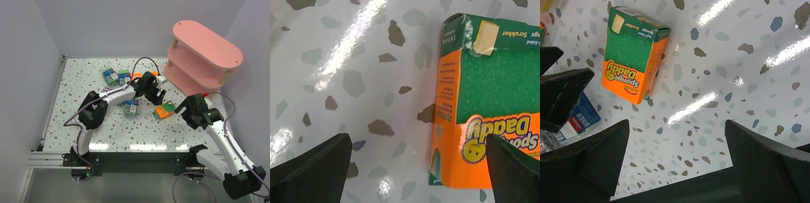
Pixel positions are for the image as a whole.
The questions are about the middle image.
**Question:** How far should I advance the hand so its fingertips are level with the pack at pixel 497,106 (cm)?
**Answer:** 3.5 cm

**Question:** is the gripper right of the pack at pixel 497,106
Reply YES or NO.
**Answer:** NO

